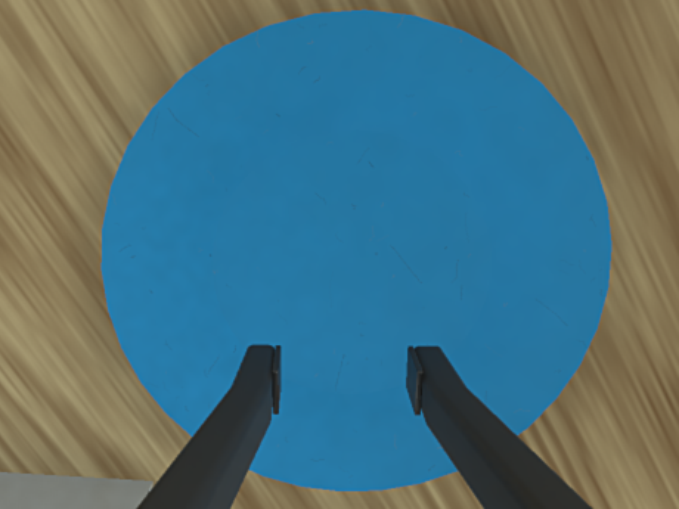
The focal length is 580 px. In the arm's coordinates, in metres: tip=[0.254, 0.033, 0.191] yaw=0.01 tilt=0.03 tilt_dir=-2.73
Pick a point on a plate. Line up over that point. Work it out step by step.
Plate: at (356, 239)
Spot straight below the gripper: (336, 248)
Error right in the image ~ 0.009 m
Error up in the image ~ 0.004 m
Image right, in the arm's axes = (cos(yaw), sin(yaw)) = (cos(0.01), sin(0.01)) = (1.000, 0.010)
Image up, in the arm's axes = (-sin(yaw), cos(yaw)) = (-0.010, 1.000)
Move = error right * image right + error up * image up = 0.009 * (1.000, 0.010) + 0.004 * (-0.010, 1.000) = (0.009, 0.004) m
Target = tip + move = (0.254, 0.033) + (0.009, 0.004) = (0.263, 0.037) m
Distance to move = sqrt(0.009**2 + 0.004**2) = 0.010 m
Lined up to begin with (within 0.02 m)? 0.010 < 0.02, so yes
